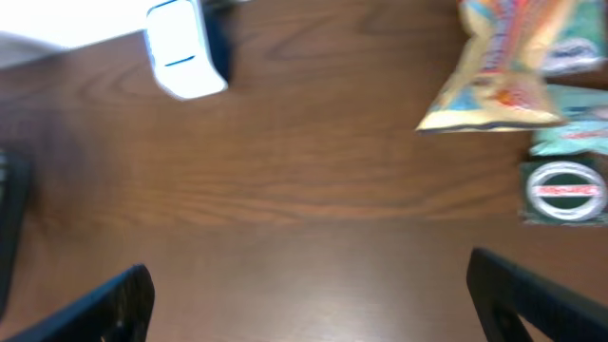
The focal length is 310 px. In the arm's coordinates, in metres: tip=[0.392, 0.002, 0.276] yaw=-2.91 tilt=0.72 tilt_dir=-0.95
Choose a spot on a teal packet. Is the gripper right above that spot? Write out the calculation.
Teal packet: at (575, 138)
Where the gripper would land: (380, 253)
Gap right in the image ≈ 0.191 m
Gap up in the image ≈ 0.110 m
Image right, in the arm's axes = (cos(yaw), sin(yaw)) = (cos(-2.91), sin(-2.91)) = (-0.973, -0.230)
Image up, in the arm's axes = (-sin(yaw), cos(yaw)) = (0.230, -0.973)
Move = gap right × image right + gap up × image up = 0.191 × (-0.973, -0.230) + 0.110 × (0.230, -0.973) = (-0.161, -0.151) m
New position = tip + move = (0.392, 0.002) + (-0.161, -0.151) = (0.231, -0.149) m
Distance to move = √((-0.161)² + (-0.151)²) = 0.221 m
Lined up (within 0.02 m)? 0.221 ≥ 0.02, so no
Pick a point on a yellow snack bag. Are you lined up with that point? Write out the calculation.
Yellow snack bag: at (492, 99)
Where the gripper would land: (380, 253)
Gap right in the image ≈ 0.117 m
Gap up in the image ≈ 0.144 m
Image right, in the arm's axes = (cos(yaw), sin(yaw)) = (cos(-2.91), sin(-2.91)) = (-0.973, -0.230)
Image up, in the arm's axes = (-sin(yaw), cos(yaw)) = (0.230, -0.973)
Move = gap right × image right + gap up × image up = 0.117 × (-0.973, -0.230) + 0.144 × (0.230, -0.973) = (-0.081, -0.167) m
New position = tip + move = (0.392, 0.002) + (-0.081, -0.167) = (0.311, -0.165) m
Distance to move = √((-0.081)² + (-0.167)²) = 0.186 m
Lined up (within 0.02 m)? 0.186 ≥ 0.02, so no
